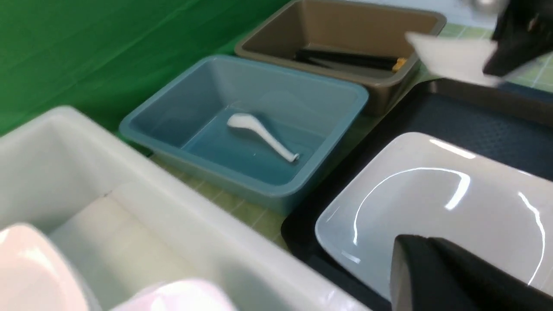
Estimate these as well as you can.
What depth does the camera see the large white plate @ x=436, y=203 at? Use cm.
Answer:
48.6 centimetres
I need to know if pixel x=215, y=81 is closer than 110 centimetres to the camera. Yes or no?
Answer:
yes
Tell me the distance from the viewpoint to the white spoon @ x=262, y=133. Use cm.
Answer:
60.9 centimetres
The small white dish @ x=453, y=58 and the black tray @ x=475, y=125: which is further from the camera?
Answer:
the black tray
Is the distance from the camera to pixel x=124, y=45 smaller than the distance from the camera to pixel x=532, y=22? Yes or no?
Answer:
no
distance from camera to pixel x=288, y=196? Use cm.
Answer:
46.3 centimetres
